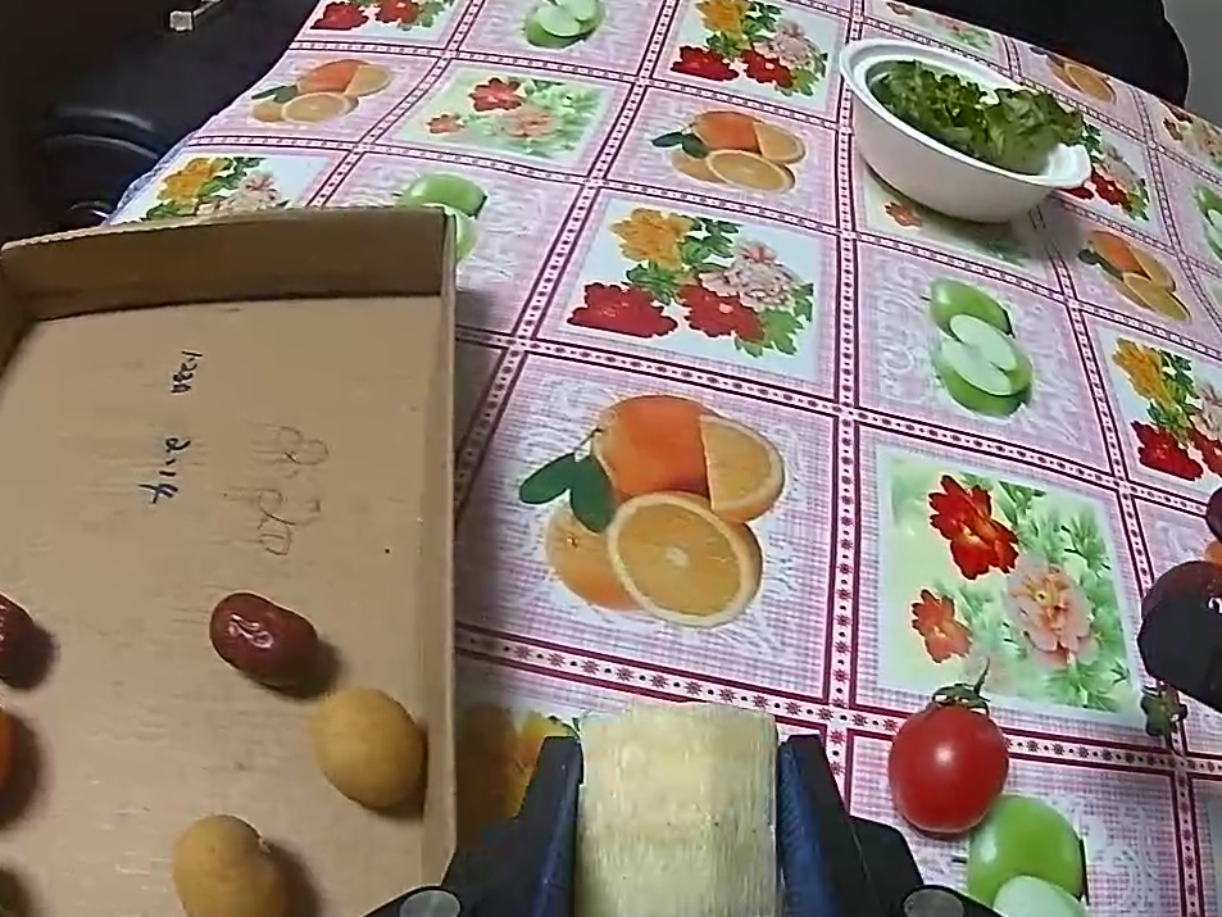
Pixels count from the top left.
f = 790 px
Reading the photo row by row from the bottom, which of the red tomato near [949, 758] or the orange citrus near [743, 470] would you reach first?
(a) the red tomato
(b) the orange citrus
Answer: a
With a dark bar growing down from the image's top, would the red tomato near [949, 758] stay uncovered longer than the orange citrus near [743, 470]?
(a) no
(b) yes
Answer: b
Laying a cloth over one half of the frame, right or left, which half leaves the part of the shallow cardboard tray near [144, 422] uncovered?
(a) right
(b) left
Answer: a
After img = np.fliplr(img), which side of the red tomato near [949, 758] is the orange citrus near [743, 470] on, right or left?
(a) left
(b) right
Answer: b
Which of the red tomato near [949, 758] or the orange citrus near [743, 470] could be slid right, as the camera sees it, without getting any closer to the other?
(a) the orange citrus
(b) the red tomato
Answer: b
